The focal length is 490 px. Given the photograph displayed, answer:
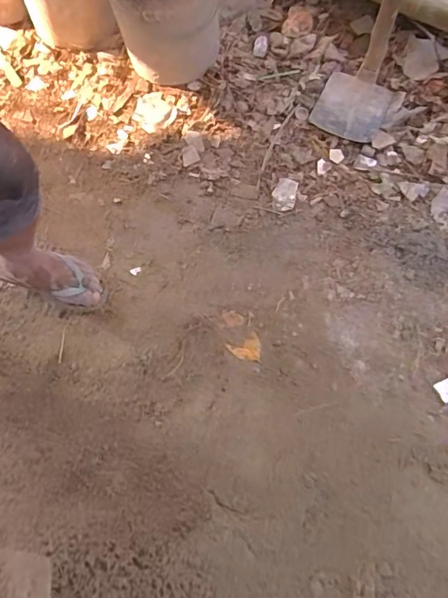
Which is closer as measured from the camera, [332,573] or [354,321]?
[332,573]

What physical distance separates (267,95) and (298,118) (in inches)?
4.36

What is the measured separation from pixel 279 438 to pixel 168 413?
210 millimetres

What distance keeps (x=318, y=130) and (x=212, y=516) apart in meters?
0.88

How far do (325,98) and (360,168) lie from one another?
0.728ft

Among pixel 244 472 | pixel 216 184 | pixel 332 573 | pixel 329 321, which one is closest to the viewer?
pixel 332 573

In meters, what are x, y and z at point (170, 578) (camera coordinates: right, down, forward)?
(-0.079, 0.365, 0.774)

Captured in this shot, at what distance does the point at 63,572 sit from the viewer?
0.73 m

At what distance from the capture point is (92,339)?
1064 mm

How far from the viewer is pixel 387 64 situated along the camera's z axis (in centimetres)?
131.5

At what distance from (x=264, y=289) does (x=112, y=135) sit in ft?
1.91

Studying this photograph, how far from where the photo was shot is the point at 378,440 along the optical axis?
3.283ft

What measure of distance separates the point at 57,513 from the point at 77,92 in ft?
3.37

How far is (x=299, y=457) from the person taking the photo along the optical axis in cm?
96.2

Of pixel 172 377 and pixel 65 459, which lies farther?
pixel 172 377

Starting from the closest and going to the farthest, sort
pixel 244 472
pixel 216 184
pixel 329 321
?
pixel 244 472 → pixel 329 321 → pixel 216 184

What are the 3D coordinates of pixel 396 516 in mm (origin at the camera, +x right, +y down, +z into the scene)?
(281, 339, 937)

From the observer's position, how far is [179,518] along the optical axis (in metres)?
0.88

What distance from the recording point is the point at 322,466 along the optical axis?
3.142 ft

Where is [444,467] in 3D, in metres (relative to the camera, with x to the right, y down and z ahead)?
(0.388, 0.278, 0.992)

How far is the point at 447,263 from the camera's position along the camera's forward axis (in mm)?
1125

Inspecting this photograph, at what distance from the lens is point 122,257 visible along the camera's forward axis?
3.734 feet
